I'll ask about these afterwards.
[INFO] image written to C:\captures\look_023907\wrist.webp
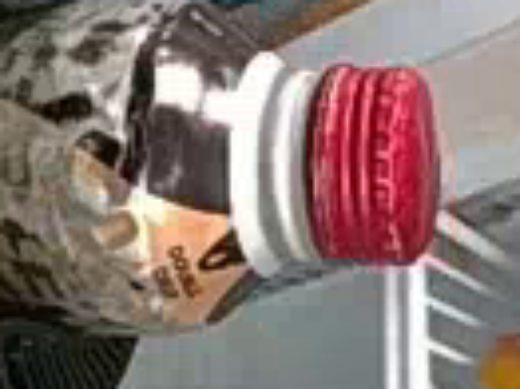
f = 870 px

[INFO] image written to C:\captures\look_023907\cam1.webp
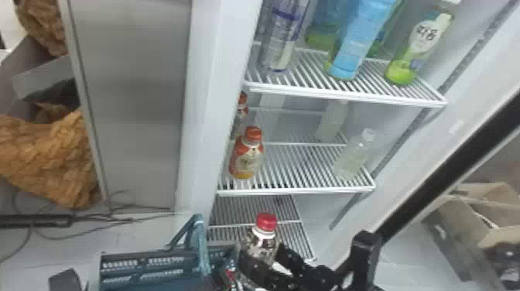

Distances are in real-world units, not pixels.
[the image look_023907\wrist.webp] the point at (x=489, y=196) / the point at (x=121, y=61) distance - 22.5 cm
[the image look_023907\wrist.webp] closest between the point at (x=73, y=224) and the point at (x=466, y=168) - The point at (x=73, y=224)
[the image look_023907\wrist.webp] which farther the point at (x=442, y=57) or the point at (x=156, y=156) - The point at (x=442, y=57)
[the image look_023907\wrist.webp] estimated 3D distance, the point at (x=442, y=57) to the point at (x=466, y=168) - 6.3 cm
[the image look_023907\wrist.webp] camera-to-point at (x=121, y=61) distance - 14.1 cm
